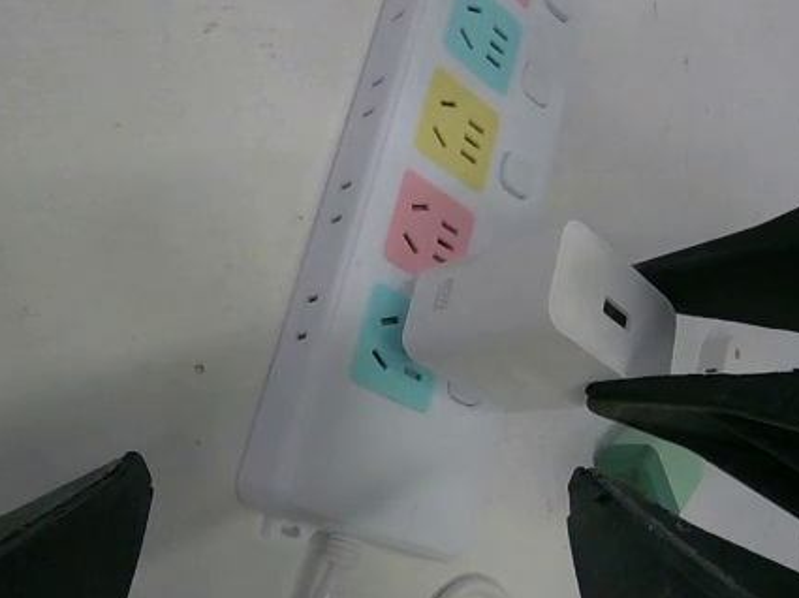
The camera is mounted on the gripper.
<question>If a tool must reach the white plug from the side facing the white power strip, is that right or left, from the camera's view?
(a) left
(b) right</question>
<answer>(a)</answer>
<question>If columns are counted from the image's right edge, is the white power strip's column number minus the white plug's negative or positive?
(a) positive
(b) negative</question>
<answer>(a)</answer>
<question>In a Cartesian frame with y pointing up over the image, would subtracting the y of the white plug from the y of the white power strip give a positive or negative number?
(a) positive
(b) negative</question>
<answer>(b)</answer>
